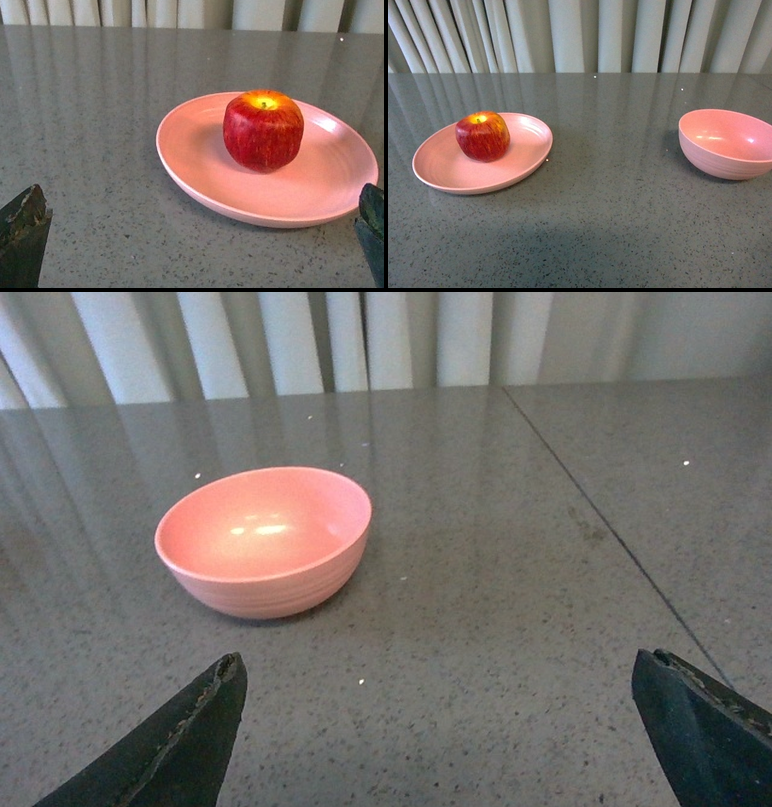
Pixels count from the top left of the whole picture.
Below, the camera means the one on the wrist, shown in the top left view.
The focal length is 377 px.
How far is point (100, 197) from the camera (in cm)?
31.9
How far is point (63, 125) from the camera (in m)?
0.418
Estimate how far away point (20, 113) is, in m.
0.439
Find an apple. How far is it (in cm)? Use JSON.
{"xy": [263, 128], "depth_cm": 31.0}
